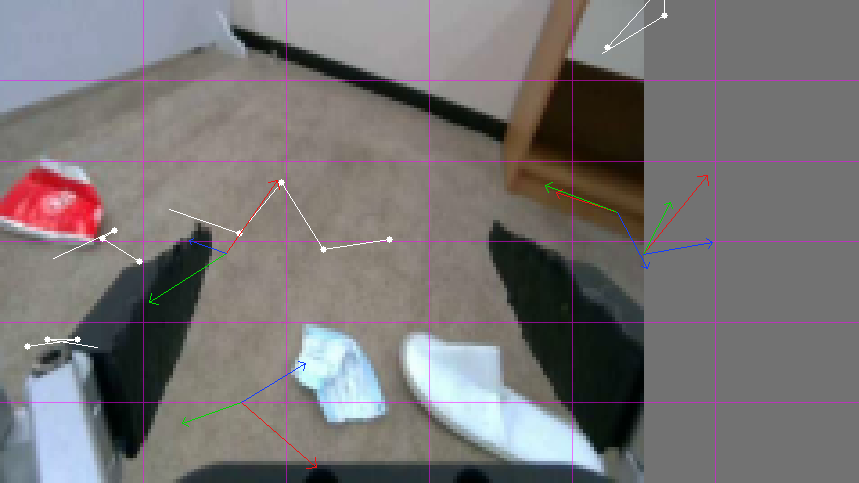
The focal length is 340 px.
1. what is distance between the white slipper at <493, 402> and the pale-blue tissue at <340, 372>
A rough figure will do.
The 3D distance between the white slipper at <493, 402> and the pale-blue tissue at <340, 372> comes to 211 millimetres.
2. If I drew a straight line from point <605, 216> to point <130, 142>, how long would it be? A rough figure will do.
A string stretched from point <605, 216> to point <130, 142> would measure 1220 millimetres.
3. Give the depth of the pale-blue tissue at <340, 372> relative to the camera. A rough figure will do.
As far as I can tell, the pale-blue tissue at <340, 372> is 479 millimetres from the camera.
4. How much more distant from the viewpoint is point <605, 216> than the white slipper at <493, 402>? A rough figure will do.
Relative to the camera, point <605, 216> is deeper than the white slipper at <493, 402> by 433 millimetres.
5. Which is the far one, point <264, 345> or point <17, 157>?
Looking at point <264, 345> and point <17, 157>, the one further back is point <17, 157>.
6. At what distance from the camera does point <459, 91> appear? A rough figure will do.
Relative to the camera, point <459, 91> sits at a depth of 1204 millimetres.
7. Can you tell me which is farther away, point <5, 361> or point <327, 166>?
Ranking point <5, 361> and point <327, 166> by depth, the farther comes out as point <327, 166>.
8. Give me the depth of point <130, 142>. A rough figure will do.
In camera coordinates, point <130, 142> has a depth of 821 millimetres.
